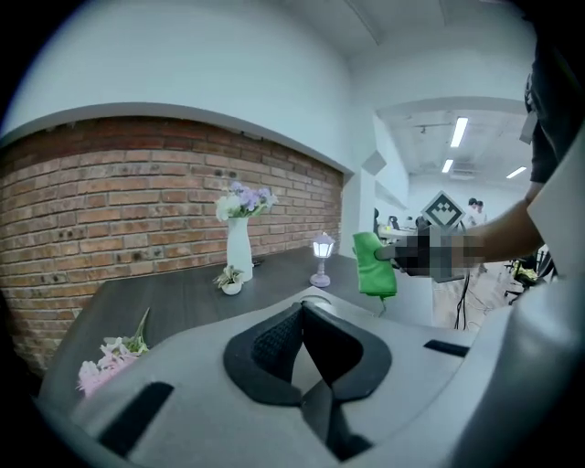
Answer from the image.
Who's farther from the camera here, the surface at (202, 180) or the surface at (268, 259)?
The surface at (268, 259)
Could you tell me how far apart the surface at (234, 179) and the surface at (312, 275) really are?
About 59.2 centimetres
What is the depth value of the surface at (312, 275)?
About 56.4 centimetres
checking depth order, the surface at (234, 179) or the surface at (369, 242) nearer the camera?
The surface at (369, 242)
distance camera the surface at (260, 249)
About 78.9 centimetres
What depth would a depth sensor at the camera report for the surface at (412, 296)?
About 37.3 centimetres
